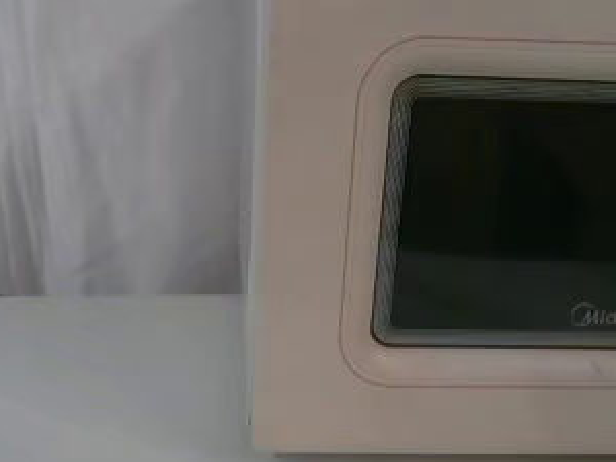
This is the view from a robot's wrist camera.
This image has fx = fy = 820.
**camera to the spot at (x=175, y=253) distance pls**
67.9 cm

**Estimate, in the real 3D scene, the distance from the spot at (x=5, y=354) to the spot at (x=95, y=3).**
27.4 cm

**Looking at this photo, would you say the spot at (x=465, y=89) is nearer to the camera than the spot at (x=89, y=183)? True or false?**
true

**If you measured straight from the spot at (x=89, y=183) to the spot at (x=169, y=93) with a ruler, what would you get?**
9.8 cm

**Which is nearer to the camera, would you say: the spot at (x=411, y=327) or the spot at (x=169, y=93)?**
the spot at (x=411, y=327)

